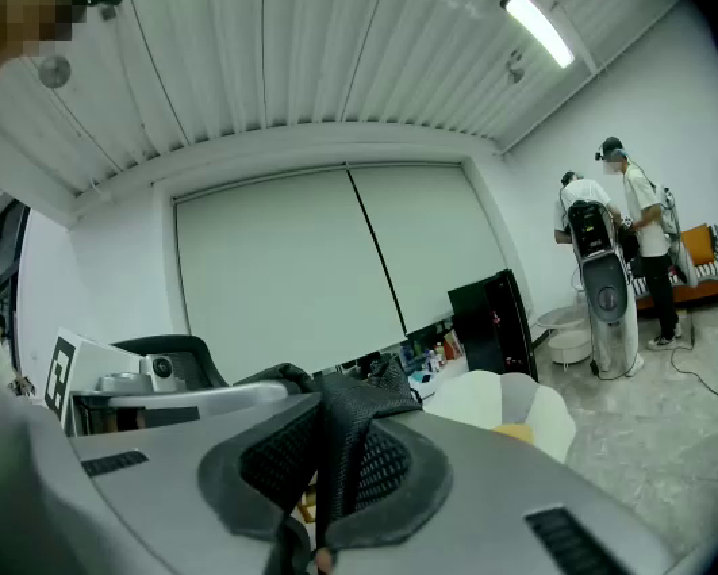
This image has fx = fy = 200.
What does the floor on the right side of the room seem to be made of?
Grey stone or polished concrete
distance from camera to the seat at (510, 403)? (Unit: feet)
3.4 feet
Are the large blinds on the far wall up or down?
The blinds are pulled down.
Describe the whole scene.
This is a wide-angle view of a white room with a ribbed ceiling and a large covered window area on the far wall. A grey piece of equipment with black mesh parts fills the foreground, with chairs and a cluttered surface behind it. On the right, two people in white tops stand close together wearing gear on their backs, near a small round table and a seat with an orange cushion.
